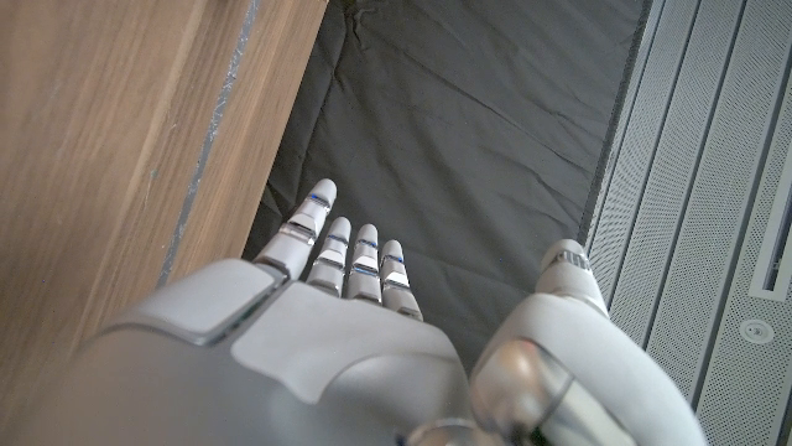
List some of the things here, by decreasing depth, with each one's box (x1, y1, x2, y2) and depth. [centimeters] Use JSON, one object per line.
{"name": "grey perforated metal panel", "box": [590, 0, 698, 302], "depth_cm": 149.8}
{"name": "grey perforated metal panel", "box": [610, 0, 744, 346], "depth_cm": 132.9}
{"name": "black fabric sheet", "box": [245, 0, 647, 368], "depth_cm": 68.5}
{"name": "wooden panel", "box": [171, 0, 325, 280], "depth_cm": 40.3}

